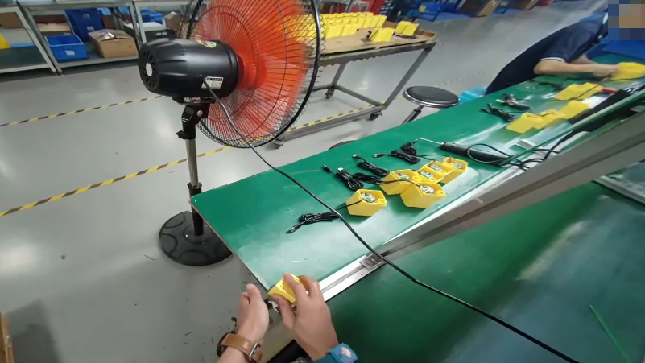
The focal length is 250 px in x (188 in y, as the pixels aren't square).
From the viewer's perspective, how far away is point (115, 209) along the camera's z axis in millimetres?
1250

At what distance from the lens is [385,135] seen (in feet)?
3.604

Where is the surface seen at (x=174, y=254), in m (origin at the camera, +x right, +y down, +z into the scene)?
(-0.724, 0.491, 1.096)

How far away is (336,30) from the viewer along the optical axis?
6.125 ft

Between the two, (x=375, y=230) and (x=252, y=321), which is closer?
(x=252, y=321)

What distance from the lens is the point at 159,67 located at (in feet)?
1.430

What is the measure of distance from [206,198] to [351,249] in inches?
15.35

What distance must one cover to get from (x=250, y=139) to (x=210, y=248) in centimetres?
90.4

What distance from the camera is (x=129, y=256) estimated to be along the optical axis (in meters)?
1.045

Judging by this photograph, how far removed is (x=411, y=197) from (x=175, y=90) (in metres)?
0.699

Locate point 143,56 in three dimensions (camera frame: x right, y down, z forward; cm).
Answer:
(-35.6, -34.7, 45.8)

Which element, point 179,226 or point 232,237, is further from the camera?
point 179,226

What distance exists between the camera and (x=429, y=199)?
0.800 metres

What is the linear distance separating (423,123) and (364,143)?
393 mm

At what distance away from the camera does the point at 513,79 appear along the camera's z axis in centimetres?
231.2

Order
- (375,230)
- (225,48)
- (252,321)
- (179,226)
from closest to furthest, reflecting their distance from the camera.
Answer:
1. (252,321)
2. (225,48)
3. (375,230)
4. (179,226)

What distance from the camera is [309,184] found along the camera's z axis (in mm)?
757

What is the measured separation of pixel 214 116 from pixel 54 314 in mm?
1299

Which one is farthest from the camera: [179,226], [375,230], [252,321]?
[179,226]

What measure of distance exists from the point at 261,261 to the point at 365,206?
0.313 metres

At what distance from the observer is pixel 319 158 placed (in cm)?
87.3

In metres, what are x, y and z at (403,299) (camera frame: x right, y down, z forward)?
(0.163, 0.333, 0.605)
